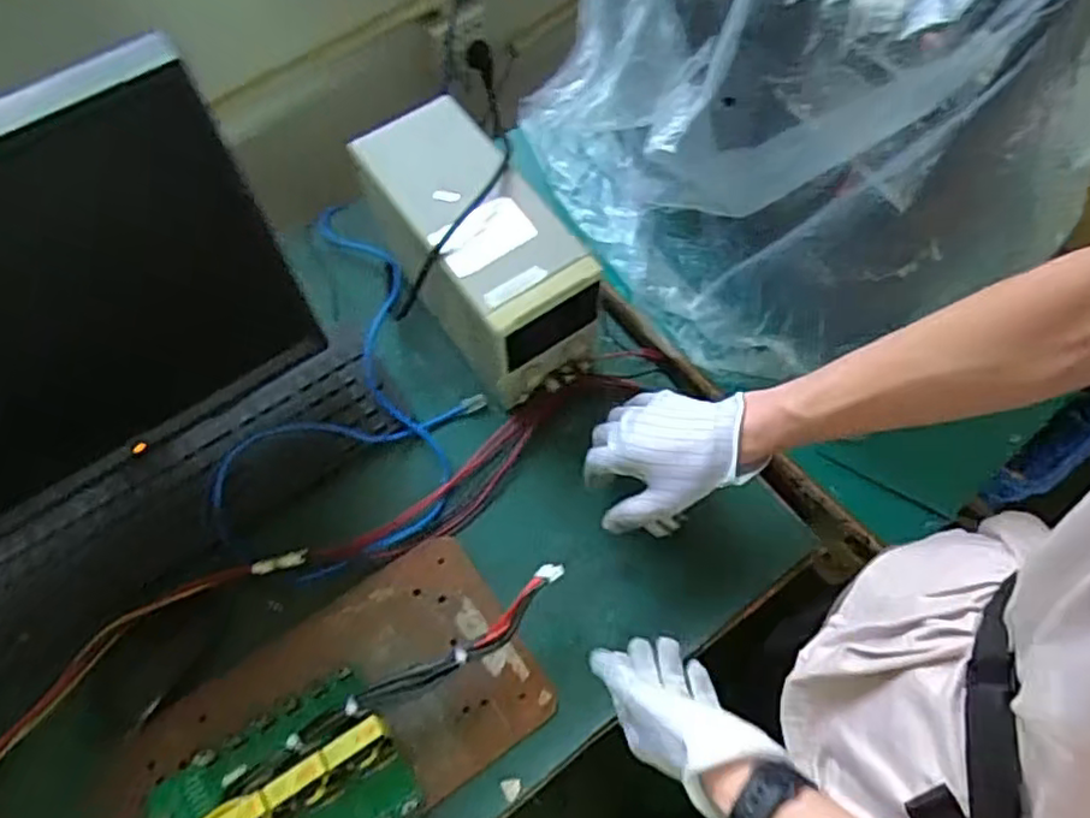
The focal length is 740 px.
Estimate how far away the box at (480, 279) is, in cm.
70.5
